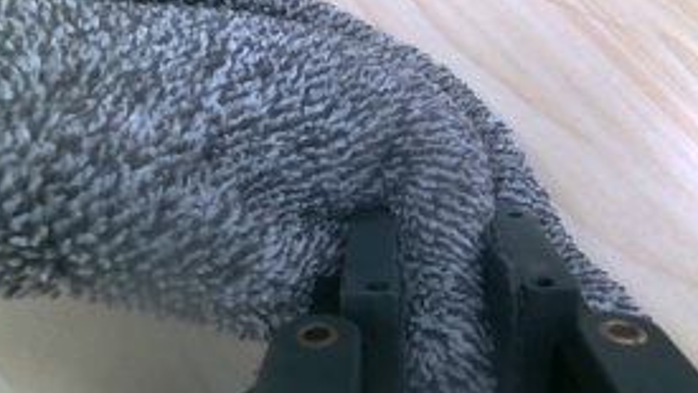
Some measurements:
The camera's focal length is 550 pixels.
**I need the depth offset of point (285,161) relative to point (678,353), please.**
Point (285,161) sits 3 cm further back.

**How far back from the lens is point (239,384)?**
About 12 cm.

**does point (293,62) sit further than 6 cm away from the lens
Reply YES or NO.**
YES.

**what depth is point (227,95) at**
Around 9 cm.

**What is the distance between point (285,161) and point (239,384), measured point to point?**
Estimated: 6 cm.

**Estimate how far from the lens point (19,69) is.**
Point (19,69) sits about 8 cm away.

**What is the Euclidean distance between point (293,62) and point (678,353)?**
About 7 cm, straight-line.

